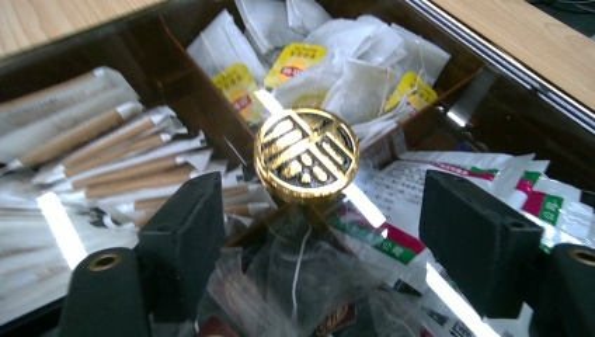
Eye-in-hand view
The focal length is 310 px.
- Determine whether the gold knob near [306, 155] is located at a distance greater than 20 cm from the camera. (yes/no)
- No.
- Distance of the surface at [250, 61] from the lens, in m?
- It's roughly 0.167 m from the lens.
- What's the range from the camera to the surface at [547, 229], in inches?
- It's 4.9 in away.
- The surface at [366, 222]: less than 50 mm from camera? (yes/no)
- No.
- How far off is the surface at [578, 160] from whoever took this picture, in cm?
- Close to 14.7 cm.
